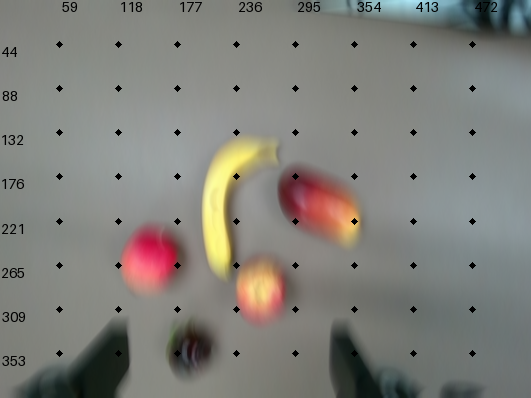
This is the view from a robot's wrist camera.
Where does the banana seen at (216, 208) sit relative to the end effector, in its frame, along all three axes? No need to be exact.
Left 0.04m, up 0.05m, forward 0.31m.

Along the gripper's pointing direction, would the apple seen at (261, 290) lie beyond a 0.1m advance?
Yes.

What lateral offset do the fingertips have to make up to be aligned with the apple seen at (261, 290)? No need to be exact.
Right 0.02m.

